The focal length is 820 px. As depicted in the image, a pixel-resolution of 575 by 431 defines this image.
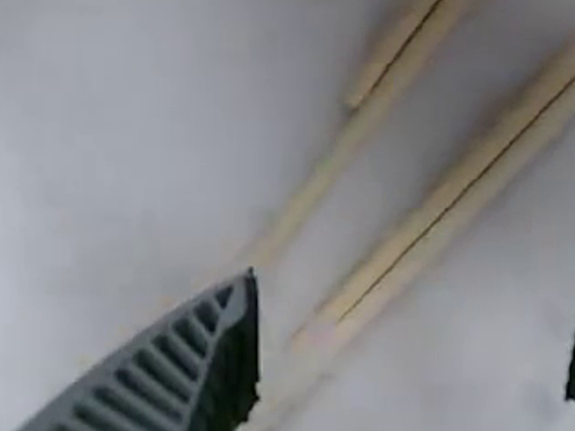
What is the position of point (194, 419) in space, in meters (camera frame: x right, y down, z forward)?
(-0.011, 0.025, 0.105)

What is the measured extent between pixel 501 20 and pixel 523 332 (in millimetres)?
70

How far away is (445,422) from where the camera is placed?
0.201 meters

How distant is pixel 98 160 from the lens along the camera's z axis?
195mm

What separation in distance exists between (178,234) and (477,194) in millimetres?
70

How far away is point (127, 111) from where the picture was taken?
0.621 ft

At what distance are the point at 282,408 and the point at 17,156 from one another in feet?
0.293

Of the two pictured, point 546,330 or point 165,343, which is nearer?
point 165,343

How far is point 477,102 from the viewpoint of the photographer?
172 mm

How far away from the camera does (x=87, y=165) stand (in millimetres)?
196

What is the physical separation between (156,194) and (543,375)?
0.098 metres

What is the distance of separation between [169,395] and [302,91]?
0.294 feet

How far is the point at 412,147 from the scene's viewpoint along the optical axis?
179 millimetres

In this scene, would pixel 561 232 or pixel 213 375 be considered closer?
pixel 213 375

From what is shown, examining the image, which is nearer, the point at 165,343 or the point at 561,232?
the point at 165,343

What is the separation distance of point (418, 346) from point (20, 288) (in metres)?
0.100

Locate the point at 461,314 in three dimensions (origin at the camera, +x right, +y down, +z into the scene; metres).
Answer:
(0.040, 0.022, 0.190)

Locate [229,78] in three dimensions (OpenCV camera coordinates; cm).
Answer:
(-1.3, -3.1, 18.2)

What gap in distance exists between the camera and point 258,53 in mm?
178

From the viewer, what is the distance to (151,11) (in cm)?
18.0

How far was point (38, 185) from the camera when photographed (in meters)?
0.201
